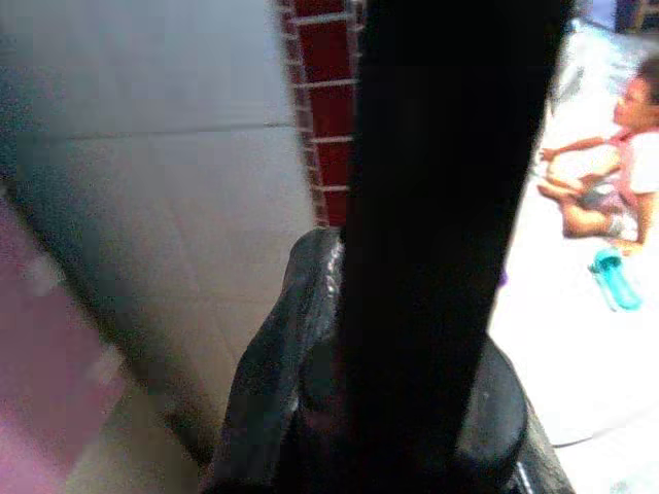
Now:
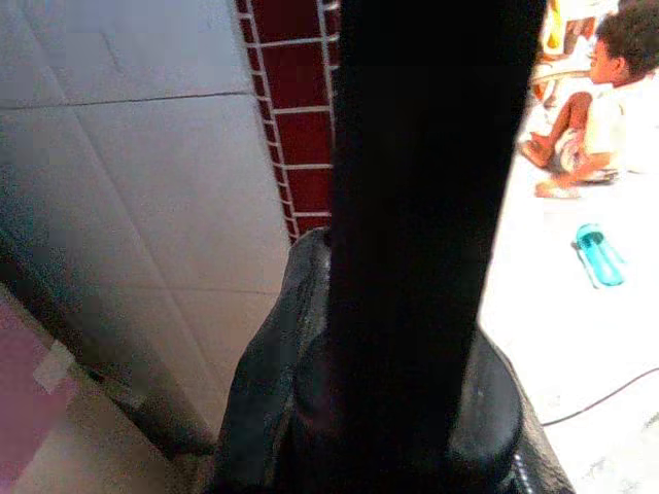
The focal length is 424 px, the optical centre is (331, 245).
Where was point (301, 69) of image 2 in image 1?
[338, 106]
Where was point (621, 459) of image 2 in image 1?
[642, 482]
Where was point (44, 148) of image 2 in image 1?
[112, 171]
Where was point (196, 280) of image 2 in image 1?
[234, 290]
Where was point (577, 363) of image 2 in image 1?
[595, 385]
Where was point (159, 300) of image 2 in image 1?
[199, 309]
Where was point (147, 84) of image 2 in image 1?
[207, 118]
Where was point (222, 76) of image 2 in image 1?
[271, 111]
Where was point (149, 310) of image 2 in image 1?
[189, 318]
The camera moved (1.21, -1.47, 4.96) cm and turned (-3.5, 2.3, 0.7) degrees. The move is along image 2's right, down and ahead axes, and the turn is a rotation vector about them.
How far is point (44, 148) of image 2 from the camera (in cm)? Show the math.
Same point in image 1: (112, 171)
Lens distortion: small
Without the rotation = (112, 171) rotated by (3.5, -2.3, -0.7) degrees = (86, 145)
Disparity in x = 86 − 44 = 42 px
Pixels from centre = 86 − 331 = -245 px
Depth = (focal length × move right − pixels from centre × move ahead) / disparity = (424 × 1.21 − (-245) × 4.96) / 42 = (513.04 − (-1215.2)) / 42 = 1728.24 / 42 = 41.1 cm
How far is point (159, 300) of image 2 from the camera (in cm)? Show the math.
Same point in image 1: (199, 309)
Lens distortion: small
Without the rotation = (199, 309) rotated by (3.5, -2.3, -0.7) degrees = (182, 285)
Disparity in x = 182 − 159 = 23 px
Pixels from centre = 182 − 331 = -149 px
Depth = (focal length × move right − pixels from centre × move ahead) / disparity = (424 × 1.21 − (-149) × 4.96) / 23 = (513.04 − (-739.04)) / 23 = 1252.08 / 23 = 54.4 cm
